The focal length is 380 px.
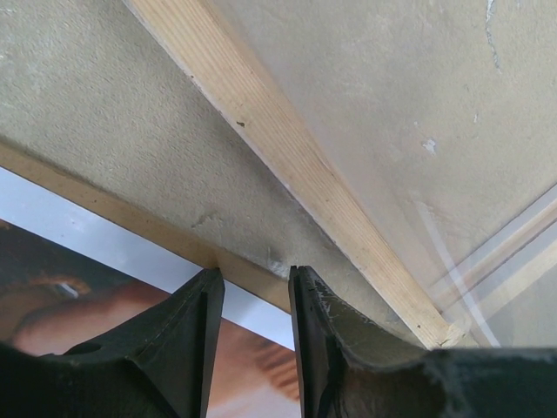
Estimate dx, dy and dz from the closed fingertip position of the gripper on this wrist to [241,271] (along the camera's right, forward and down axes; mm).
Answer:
(-7, 7, -1)

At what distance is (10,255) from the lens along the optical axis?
12.6 centimetres

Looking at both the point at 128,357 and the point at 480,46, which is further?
the point at 480,46

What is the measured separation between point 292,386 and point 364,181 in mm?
110

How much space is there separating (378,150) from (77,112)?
0.109m

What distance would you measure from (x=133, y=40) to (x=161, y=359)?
3.68 inches

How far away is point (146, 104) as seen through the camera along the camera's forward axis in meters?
0.122

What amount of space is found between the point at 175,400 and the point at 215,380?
0.327 feet

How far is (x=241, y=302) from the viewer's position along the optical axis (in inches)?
6.26

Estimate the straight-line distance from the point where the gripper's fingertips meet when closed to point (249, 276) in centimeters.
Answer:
1.0

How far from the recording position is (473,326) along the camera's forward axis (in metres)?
0.187

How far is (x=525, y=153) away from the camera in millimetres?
172

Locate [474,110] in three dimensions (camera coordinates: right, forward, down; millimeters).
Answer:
(82, 156, -41)

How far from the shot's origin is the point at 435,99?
0.149m

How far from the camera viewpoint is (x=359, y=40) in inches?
5.20

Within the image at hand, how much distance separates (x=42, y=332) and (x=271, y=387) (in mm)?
106

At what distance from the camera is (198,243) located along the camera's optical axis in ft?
0.476

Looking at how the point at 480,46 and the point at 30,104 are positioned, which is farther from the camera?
the point at 480,46

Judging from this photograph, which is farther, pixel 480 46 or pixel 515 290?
pixel 515 290

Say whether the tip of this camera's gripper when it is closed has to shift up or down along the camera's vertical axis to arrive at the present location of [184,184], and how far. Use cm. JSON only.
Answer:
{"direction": "up", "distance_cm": 3.5}

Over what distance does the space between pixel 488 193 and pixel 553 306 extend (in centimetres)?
10.7

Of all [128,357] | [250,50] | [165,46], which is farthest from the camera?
[250,50]

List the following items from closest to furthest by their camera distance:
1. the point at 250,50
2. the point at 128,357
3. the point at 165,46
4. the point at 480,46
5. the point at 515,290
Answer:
the point at 128,357 → the point at 165,46 → the point at 250,50 → the point at 480,46 → the point at 515,290

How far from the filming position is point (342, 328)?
0.084 m

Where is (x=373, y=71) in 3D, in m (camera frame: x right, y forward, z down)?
(0.035, 0.138, -0.051)

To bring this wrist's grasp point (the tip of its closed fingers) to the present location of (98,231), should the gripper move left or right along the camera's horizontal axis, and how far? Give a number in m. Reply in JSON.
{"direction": "left", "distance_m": 0.055}

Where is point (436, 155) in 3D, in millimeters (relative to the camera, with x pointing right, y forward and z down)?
(67, 160, -23)
